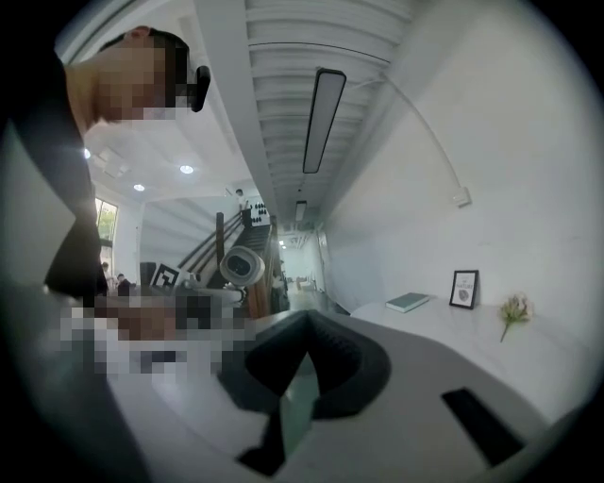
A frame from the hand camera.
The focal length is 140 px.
Prompt: Are the camera and point 335,238 separated by more than 5 m?
Response: Nope

Prompt: What distance separates point 182,241 from the camera?
Response: 2.02 m

Prompt: Point 381,124 closer than point 185,224?
Response: Yep

Prompt: How far does the camera sit from point 362,251?
Response: 1.81 m

Prompt: Please give distance of point 381,124 from point 362,251.
Response: 1.48 m

